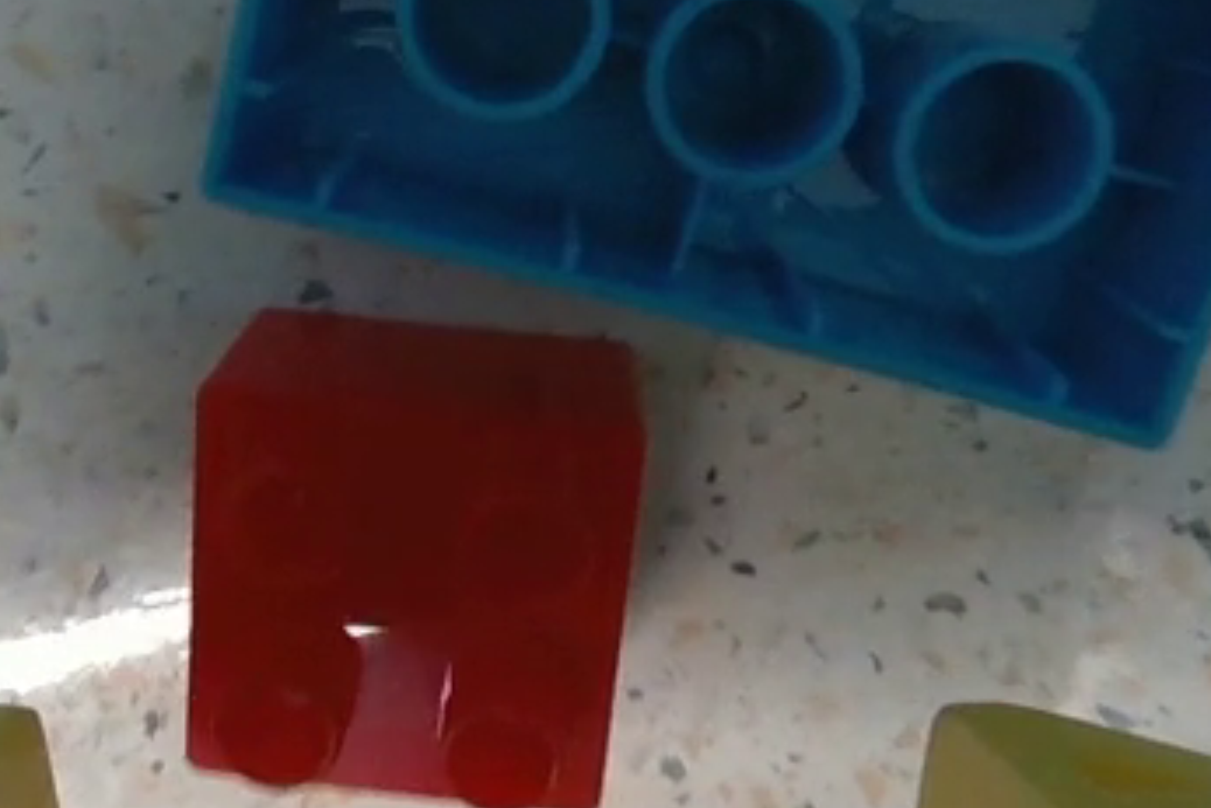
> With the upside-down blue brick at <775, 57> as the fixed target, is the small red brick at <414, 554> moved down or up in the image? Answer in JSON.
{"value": "up"}
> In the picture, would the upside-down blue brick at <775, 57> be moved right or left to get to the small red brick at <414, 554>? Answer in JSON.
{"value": "left"}
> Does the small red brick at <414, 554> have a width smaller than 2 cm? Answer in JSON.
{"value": false}
